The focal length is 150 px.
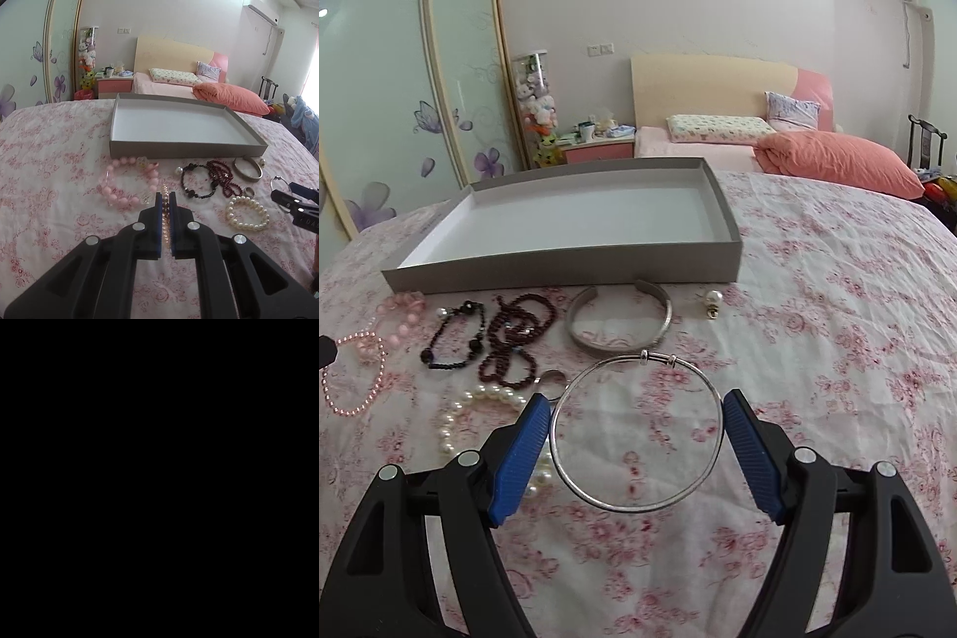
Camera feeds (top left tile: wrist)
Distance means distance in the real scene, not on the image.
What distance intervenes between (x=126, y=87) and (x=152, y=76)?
361mm

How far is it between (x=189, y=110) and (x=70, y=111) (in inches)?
12.67

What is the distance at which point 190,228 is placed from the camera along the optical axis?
68 mm

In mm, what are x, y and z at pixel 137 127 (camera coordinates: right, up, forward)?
(-44, 64, 299)

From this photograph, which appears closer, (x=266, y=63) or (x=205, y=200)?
(x=205, y=200)

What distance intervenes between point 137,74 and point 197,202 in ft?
6.797

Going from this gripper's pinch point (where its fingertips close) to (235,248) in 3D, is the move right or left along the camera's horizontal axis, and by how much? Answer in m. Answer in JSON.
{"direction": "right", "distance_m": 0.028}

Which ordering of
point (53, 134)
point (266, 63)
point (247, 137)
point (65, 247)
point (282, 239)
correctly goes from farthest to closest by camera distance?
1. point (266, 63)
2. point (247, 137)
3. point (53, 134)
4. point (282, 239)
5. point (65, 247)

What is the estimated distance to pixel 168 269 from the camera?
0.404 ft

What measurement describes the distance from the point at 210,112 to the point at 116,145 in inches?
12.76

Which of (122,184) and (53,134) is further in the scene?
(53,134)

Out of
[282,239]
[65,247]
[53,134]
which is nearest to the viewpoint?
[65,247]

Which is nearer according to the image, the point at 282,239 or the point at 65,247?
the point at 65,247

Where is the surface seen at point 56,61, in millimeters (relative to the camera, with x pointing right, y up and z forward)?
(-1101, 1029, 1059)

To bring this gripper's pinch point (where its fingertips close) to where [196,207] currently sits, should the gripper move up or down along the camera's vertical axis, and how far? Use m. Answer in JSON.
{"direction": "down", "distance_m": 0.027}

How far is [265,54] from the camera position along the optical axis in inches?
74.38

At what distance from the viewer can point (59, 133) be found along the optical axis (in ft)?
0.835

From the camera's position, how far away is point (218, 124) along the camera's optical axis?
0.374 meters

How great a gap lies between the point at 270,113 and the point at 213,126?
2282 millimetres

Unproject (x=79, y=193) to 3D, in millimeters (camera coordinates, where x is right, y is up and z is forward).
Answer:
(-104, -43, 172)

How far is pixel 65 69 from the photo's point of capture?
4.415 ft

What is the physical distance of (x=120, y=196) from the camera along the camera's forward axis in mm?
182

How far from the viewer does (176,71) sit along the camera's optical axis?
1.905 m

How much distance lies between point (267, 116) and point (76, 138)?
2.564 metres

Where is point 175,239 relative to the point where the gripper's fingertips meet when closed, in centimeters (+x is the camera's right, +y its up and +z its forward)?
(0.2, -0.4, -6.5)

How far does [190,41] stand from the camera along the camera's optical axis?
67.58 inches

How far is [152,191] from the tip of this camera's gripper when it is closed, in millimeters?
61
